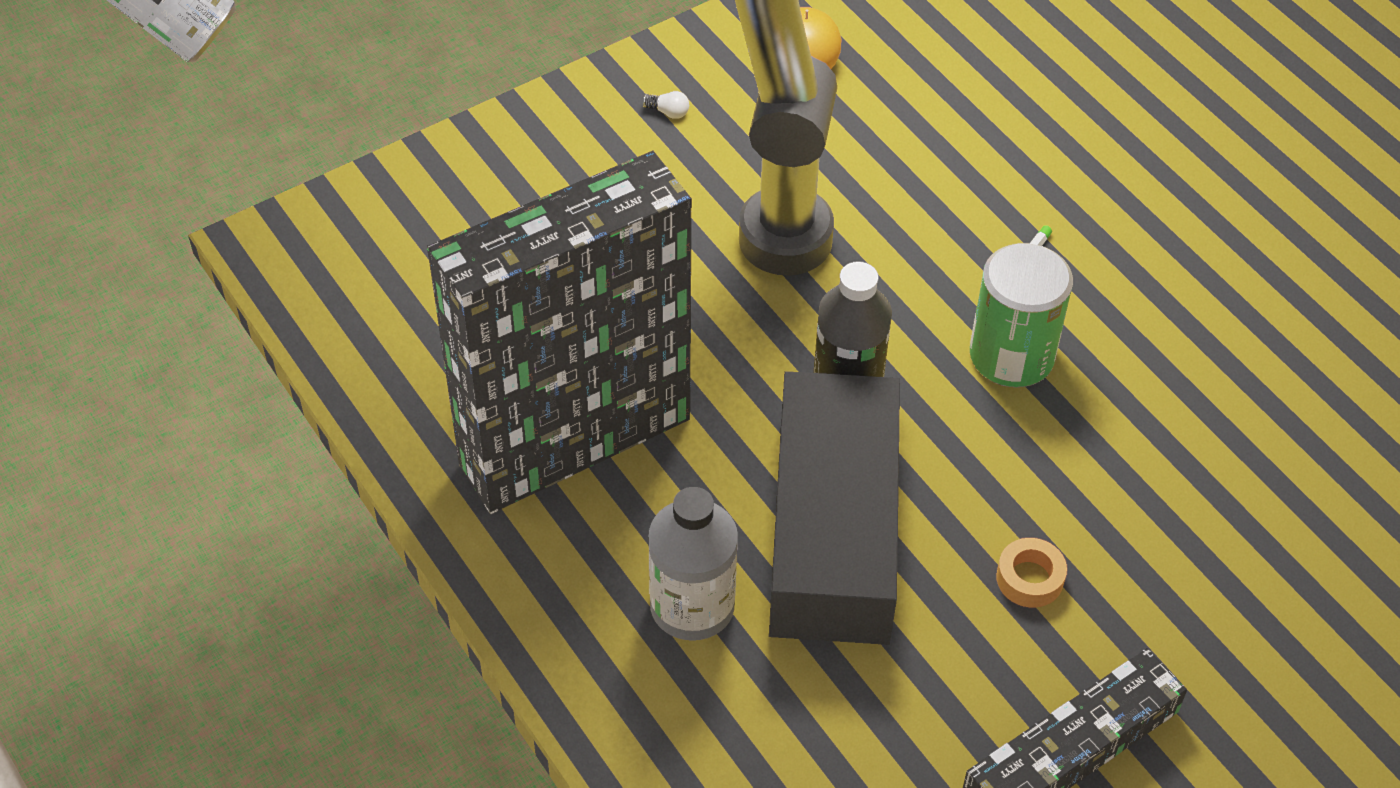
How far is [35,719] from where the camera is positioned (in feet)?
8.089

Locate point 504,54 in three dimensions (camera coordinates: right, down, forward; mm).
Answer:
(-298, -517, 3154)

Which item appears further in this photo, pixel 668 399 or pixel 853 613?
pixel 668 399

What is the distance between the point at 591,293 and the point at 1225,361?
592 mm

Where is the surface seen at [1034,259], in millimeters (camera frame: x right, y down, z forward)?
(277, -112, 1718)

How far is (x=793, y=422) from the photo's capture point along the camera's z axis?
5.467 ft

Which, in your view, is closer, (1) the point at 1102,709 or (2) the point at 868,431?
(1) the point at 1102,709

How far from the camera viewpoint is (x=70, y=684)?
2494 millimetres

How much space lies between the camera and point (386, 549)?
2614 mm

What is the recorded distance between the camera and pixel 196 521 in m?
2.637

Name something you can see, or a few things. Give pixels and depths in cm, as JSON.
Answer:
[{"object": "bottle", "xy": [853, 325], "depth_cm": 167.3}]

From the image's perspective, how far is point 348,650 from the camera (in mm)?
2526

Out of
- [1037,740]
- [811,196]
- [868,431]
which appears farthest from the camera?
[811,196]

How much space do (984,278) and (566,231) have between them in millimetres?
389

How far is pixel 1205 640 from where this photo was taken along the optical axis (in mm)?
1627

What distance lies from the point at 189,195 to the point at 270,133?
16.0 cm

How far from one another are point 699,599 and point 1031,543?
0.281 metres

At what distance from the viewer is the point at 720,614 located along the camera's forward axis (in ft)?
5.270
